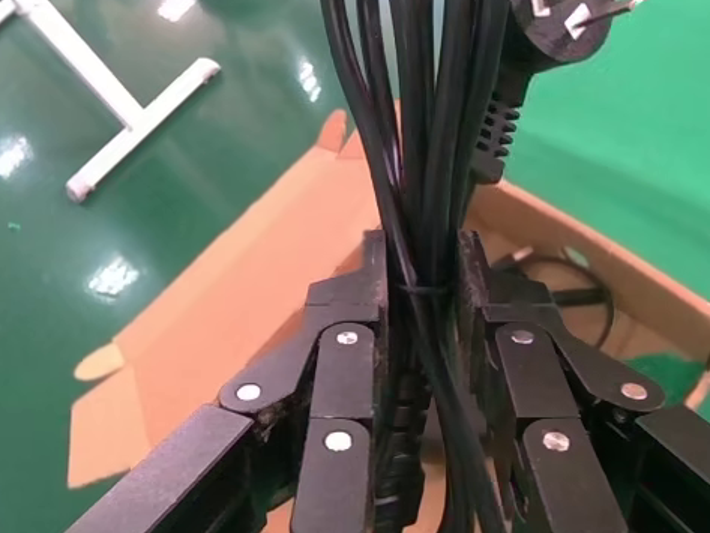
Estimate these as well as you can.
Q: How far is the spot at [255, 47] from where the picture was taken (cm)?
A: 170.3 cm, roughly.
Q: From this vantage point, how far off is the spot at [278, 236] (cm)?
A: It's roughly 46.3 cm from the lens.
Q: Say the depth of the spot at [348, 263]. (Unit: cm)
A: 37.2 cm.
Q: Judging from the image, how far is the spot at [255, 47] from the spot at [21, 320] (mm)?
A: My estimate is 873 mm.
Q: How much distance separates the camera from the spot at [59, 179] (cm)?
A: It's 168.0 cm away.
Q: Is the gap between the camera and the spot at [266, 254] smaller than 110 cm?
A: yes
